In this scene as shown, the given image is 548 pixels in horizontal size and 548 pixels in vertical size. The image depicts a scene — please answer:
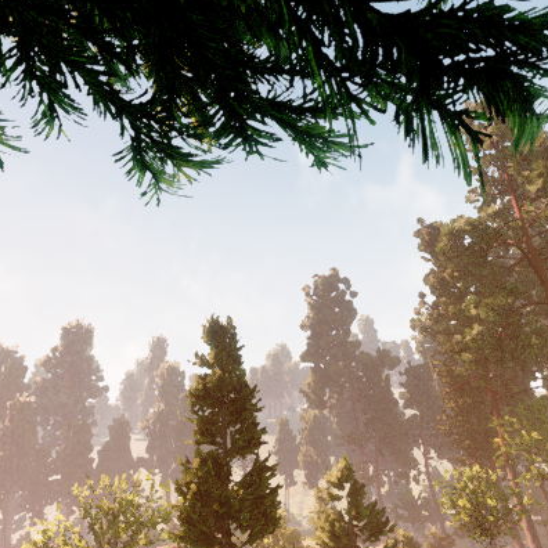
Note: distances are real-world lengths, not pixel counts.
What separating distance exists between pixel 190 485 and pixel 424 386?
6105cm

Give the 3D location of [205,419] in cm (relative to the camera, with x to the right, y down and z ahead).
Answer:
(-452, 961, 2881)

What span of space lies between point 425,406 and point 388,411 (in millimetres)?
6256

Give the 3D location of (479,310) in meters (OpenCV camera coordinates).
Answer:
(22.20, 4.02, 48.43)

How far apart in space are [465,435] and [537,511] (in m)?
26.6

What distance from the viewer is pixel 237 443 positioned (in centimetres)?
2800

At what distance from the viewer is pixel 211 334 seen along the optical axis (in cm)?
3138

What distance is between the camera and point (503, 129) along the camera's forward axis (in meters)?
56.9

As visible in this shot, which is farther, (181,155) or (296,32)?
(181,155)

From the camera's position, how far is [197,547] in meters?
26.7

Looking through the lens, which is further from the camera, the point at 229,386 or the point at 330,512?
the point at 330,512

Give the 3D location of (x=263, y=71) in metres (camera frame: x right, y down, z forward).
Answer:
(-0.05, -1.02, 2.25)

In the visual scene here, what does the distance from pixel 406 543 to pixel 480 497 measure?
13218 millimetres

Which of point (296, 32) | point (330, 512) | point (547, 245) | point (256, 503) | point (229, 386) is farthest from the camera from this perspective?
point (547, 245)

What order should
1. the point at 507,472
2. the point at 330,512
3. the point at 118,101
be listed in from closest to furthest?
the point at 118,101 < the point at 330,512 < the point at 507,472

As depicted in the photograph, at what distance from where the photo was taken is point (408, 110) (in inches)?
91.6

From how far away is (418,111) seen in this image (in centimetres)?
234

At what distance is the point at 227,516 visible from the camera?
25942 mm

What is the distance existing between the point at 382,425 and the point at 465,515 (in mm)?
43944

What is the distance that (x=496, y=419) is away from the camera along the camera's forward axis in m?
51.6

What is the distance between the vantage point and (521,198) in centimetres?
5699

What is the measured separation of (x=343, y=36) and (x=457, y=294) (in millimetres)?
59427

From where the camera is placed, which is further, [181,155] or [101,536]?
[101,536]
